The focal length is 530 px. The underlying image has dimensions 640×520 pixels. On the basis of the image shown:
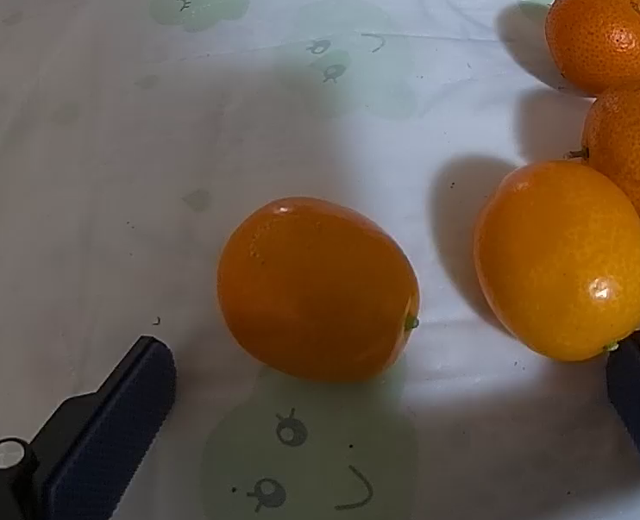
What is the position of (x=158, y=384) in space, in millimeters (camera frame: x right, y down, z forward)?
(-35, 27, 109)

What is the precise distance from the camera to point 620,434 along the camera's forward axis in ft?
0.325

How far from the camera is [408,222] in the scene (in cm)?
13.2

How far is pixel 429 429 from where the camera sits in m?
0.107

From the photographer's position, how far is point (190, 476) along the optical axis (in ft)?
0.355

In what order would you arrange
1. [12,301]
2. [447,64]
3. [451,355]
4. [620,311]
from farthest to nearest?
[447,64], [12,301], [451,355], [620,311]

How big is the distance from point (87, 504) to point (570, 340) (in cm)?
9.2

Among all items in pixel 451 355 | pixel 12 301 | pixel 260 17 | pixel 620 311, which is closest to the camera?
pixel 620 311

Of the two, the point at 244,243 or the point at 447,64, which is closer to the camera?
the point at 244,243

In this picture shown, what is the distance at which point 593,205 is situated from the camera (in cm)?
9.2

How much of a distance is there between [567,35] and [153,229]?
130mm

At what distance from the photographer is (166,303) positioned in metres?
0.129

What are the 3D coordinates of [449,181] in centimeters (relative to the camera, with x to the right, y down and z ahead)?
(3.4, -2.1, 13.7)

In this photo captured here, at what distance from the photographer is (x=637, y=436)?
8.7 centimetres

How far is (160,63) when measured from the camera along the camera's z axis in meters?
0.176

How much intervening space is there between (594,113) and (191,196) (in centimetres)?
10.8

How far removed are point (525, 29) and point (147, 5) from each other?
0.505ft

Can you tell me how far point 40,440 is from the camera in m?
0.078

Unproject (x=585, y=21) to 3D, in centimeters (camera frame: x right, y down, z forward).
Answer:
(7.4, -6.6, 12.5)

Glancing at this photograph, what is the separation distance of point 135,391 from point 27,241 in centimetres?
7.6

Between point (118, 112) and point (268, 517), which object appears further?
point (118, 112)

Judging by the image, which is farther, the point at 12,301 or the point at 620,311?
the point at 12,301
